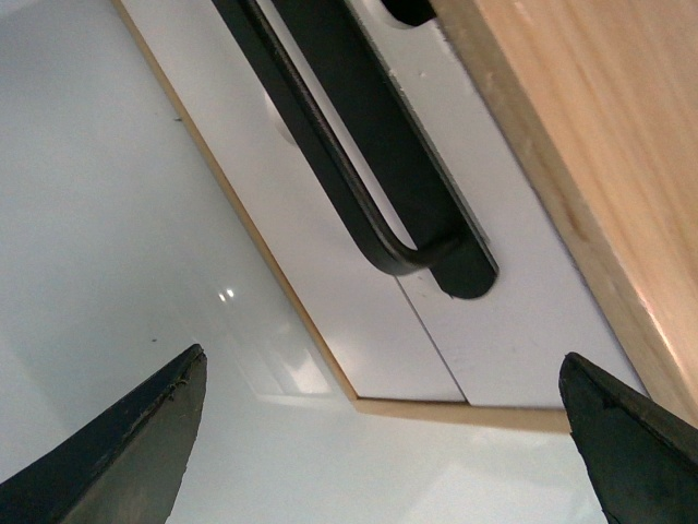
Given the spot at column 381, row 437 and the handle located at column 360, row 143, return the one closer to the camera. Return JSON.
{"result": "handle located at column 360, row 143"}
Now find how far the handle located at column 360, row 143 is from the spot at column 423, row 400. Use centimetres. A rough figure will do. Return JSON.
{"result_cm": 14}
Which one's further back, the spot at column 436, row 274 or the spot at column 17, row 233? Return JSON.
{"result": "spot at column 17, row 233"}
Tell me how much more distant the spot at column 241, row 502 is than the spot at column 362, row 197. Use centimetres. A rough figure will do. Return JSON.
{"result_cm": 11}
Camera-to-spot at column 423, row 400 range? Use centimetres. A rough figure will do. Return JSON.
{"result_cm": 23}
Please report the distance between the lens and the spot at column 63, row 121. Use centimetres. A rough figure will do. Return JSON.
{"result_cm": 25}
